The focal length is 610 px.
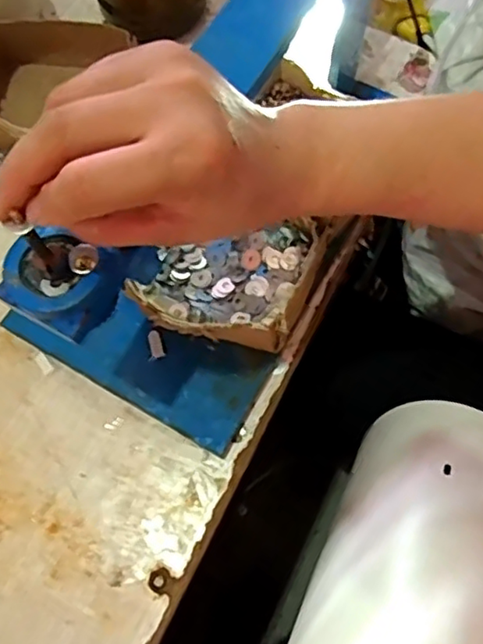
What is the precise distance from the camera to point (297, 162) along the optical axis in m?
0.282

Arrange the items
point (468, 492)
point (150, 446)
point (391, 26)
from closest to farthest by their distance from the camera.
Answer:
point (468, 492) < point (150, 446) < point (391, 26)

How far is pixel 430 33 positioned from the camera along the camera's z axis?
0.576 metres

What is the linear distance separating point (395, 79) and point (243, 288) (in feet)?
0.908

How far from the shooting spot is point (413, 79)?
56.2 centimetres

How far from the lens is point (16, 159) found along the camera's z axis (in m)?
0.237

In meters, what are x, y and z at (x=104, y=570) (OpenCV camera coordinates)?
(-0.091, 0.164, 0.438)

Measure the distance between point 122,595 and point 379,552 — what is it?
17.5 centimetres

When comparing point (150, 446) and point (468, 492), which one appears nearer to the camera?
point (468, 492)

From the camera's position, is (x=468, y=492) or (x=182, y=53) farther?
(x=468, y=492)

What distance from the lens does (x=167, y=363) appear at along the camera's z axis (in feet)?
1.531

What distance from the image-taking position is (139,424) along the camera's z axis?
1.532ft

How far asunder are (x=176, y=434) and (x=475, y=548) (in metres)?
0.214

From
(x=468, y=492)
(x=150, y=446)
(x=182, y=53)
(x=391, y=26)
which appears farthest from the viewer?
(x=391, y=26)

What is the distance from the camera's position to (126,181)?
224 millimetres

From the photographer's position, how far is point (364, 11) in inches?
17.59

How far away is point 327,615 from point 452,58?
429mm

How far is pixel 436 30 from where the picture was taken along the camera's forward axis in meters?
0.574

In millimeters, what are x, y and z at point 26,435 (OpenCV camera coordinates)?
(-156, 80, 469)

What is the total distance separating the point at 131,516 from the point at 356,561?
16.2 cm

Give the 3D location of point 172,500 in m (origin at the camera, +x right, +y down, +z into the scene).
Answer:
(-0.047, 0.123, 0.451)

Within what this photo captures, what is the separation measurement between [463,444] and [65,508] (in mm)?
285
